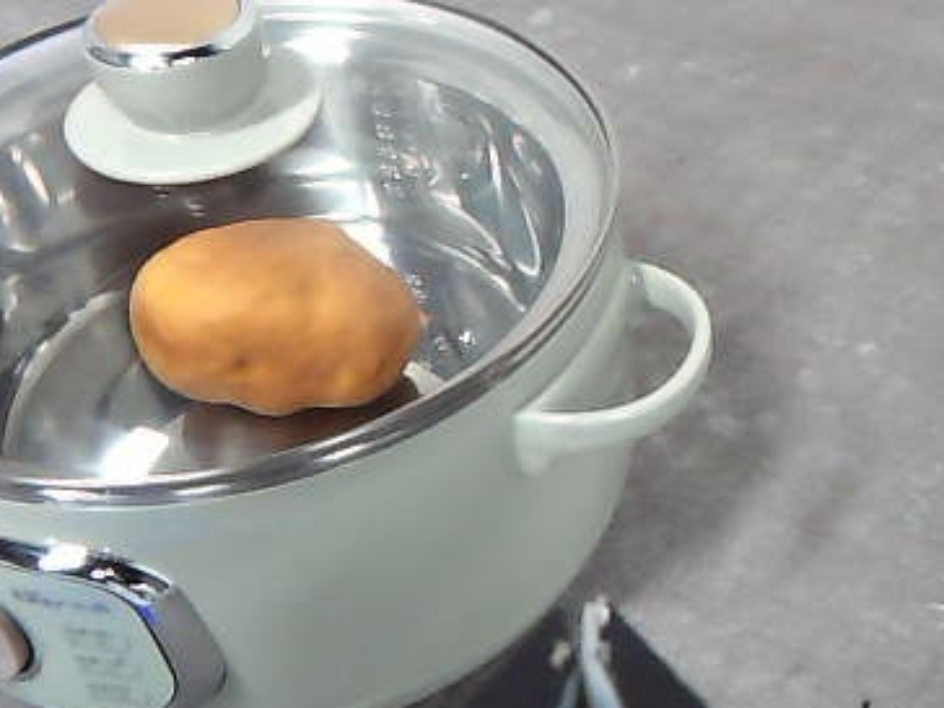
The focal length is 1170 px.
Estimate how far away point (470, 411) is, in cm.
29.5
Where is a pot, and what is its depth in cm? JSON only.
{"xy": [115, 551], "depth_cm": 28.3}
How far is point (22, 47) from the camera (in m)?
0.41
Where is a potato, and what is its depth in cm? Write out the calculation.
Location: (271, 317)
Edges: (130, 316), (421, 316)
Span in pixels = 421 - 130 = 291 px
Physical span ≈ 9.2 cm
Distance = focal length * physical span / span in pixels = 1170 * 9.2 / 291 = 37.0 cm
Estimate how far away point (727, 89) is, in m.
0.63
